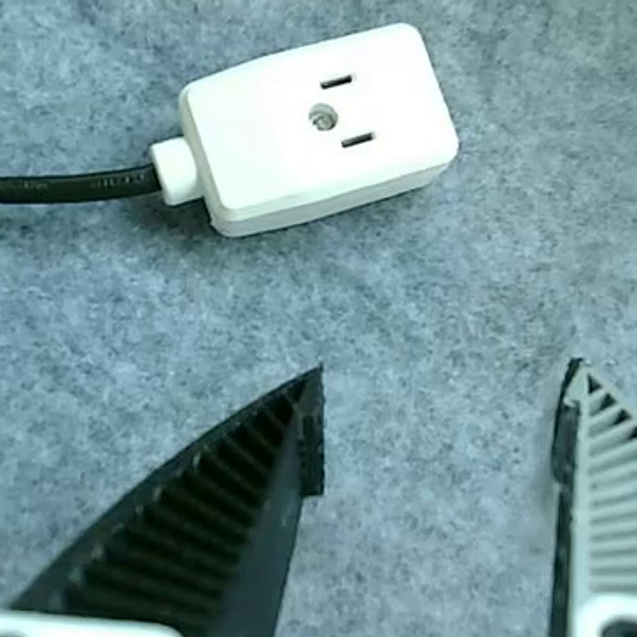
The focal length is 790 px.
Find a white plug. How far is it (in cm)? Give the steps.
Pixel: (305, 133)
Edge pixels: (160, 177), (440, 92)
Span in pixels = sqrt((440 - 160)**2 + (177 - 92)**2) = 293 px
Physical span ~ 5.7 cm
Distance from the camera = focal length * physical span / span in pixels = 790 * 5.7 / 293 = 15.4 cm
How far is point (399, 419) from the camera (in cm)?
16.2
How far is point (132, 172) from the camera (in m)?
0.149
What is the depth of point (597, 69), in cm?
18.9
